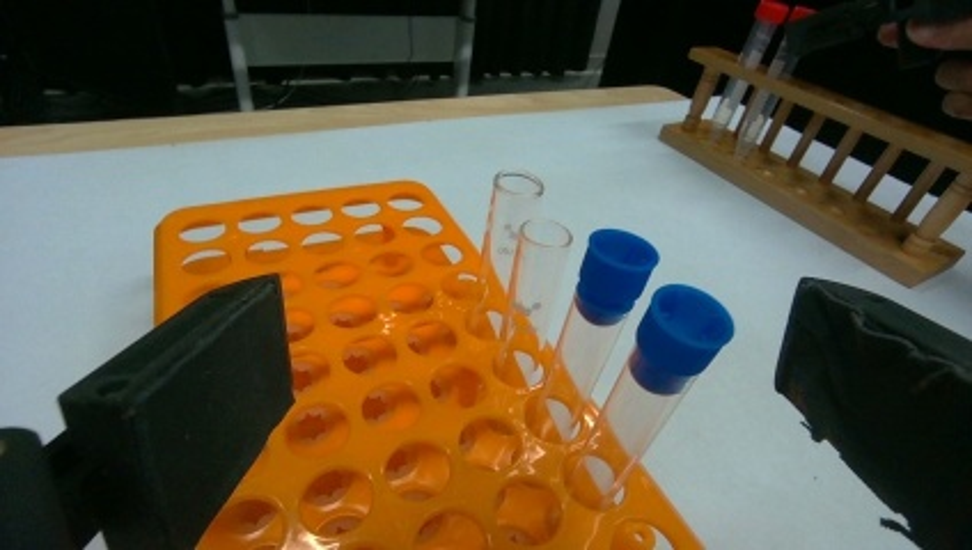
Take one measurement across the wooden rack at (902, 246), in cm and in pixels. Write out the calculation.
True size ≈ 21.3 cm
Edges: (687, 119), (955, 221)
Size in the image = sqrt((955 - 687)^2 + (221 - 119)^2) = 287 px
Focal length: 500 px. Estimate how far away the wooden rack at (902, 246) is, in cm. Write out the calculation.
Distance = focal length * true size / size in the image = 500 * 21.3 / 287 = 37.1 cm
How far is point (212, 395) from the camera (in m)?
0.067
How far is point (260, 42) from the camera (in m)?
1.504
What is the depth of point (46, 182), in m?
0.300
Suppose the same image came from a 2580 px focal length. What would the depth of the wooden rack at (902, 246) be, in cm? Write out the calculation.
Distance = focal length * true size / size in the image = 2580 * 21.3 / 287 = 191.5 cm
